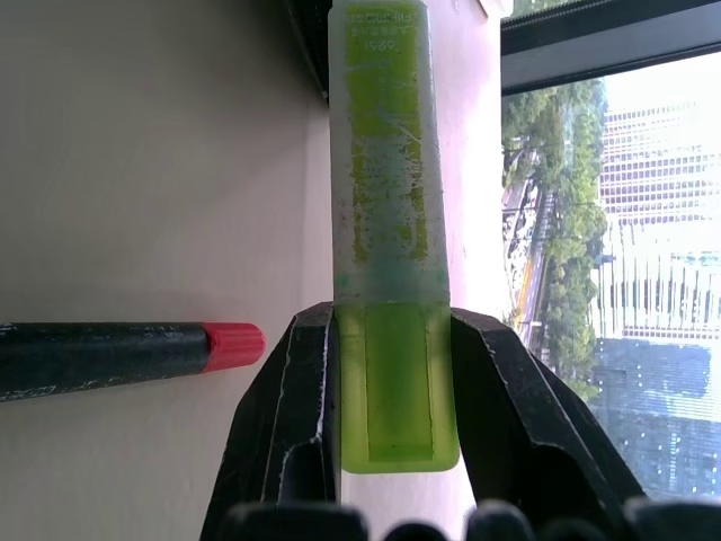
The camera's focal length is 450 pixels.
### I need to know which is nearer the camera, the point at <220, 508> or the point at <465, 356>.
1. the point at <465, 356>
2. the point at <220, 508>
2.

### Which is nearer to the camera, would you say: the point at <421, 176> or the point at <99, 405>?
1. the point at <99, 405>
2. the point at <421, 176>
2.

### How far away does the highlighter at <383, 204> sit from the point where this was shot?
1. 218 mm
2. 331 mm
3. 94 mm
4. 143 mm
3.

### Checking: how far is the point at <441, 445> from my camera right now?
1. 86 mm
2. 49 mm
1.

